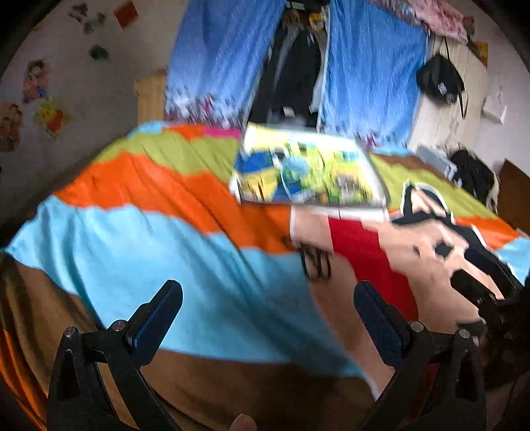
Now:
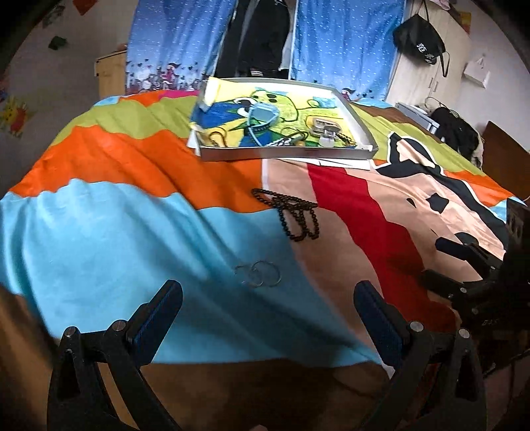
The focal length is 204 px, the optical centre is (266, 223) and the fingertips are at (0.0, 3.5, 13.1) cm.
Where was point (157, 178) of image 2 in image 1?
[205, 217]
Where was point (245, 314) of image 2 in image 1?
[268, 330]
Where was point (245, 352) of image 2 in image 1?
[263, 355]
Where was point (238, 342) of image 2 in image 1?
[260, 347]
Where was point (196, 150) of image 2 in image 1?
[237, 197]
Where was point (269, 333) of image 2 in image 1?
[284, 344]
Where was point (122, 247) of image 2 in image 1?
[179, 272]
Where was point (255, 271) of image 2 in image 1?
[281, 303]
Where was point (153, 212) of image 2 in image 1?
[204, 247]
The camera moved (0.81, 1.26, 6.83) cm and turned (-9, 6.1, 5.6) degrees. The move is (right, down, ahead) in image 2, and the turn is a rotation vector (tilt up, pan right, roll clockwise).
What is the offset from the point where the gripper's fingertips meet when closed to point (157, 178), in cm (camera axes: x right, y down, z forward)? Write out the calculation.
Match in image 1: (205, 217)
Lens distortion: too large to triangulate
Depth ~ 24.2 cm
Right of the camera ~ -14.6 cm
Down from the camera ~ -6.0 cm
From the fingertips = (right, down, depth) - fingertips = (-14.6, -6.0, 24.2) - (0.0, 3.5, 13.1) = (-14.6, -9.5, 11.1) cm
Between the fingers? no
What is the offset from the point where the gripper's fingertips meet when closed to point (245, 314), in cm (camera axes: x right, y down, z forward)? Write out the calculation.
Match in image 1: (268, 330)
Lens distortion: too large to triangulate
Depth ~ 15.8 cm
Right of the camera ~ -1.7 cm
Down from the camera ~ 7.6 cm
From the fingertips = (right, down, depth) - fingertips = (-1.7, 7.6, 15.8) - (0.0, 3.5, 13.1) = (-1.7, 4.1, 2.7) cm
Between the fingers? no
